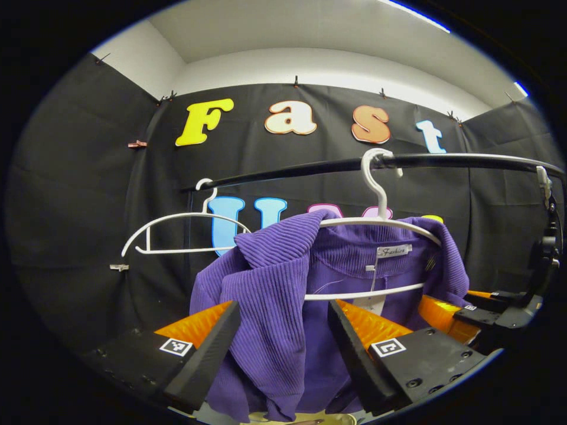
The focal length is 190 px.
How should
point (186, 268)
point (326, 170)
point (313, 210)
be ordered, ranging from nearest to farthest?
point (326, 170)
point (186, 268)
point (313, 210)

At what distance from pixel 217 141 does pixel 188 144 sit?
0.545 feet

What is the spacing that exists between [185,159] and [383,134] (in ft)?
3.159

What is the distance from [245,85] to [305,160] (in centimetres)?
64.8

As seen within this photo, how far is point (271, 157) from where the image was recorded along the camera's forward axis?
76.6 cm

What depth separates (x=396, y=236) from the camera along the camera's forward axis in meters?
0.201

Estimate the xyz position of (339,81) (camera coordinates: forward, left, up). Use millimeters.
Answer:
(829, -328, 888)

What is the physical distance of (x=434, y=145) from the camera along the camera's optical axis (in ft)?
2.230

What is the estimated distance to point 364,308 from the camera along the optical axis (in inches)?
7.76

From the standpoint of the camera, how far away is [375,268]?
20.2 centimetres

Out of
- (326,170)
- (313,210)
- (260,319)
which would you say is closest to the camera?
(260,319)

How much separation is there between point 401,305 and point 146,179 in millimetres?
1149

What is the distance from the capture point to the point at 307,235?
158 millimetres

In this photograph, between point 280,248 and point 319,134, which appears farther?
point 319,134

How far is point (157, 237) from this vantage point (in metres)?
0.788

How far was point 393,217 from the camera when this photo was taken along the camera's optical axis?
0.675 meters

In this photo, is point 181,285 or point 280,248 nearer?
point 280,248

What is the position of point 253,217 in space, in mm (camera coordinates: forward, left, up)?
(742, 118, -23)

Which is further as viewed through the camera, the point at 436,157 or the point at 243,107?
the point at 243,107

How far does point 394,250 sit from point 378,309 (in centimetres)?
9.6

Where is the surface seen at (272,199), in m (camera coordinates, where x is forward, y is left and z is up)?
(0.727, 0.042, 0.056)

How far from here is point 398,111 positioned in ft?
2.389

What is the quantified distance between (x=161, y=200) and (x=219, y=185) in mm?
597
